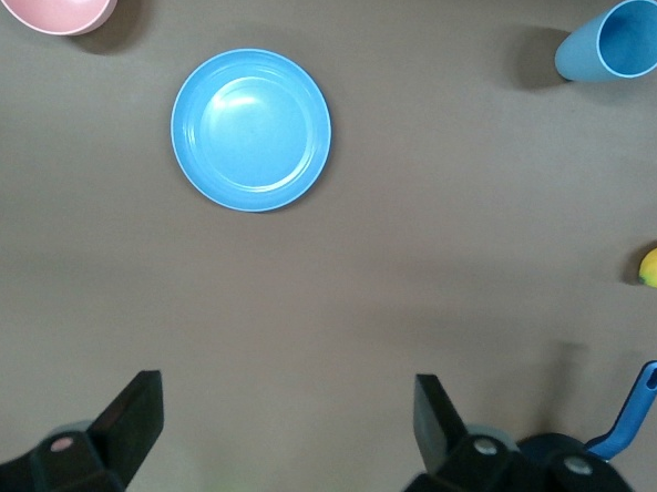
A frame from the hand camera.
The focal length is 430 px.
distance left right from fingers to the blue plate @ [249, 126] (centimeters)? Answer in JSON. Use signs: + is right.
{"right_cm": -7.6}
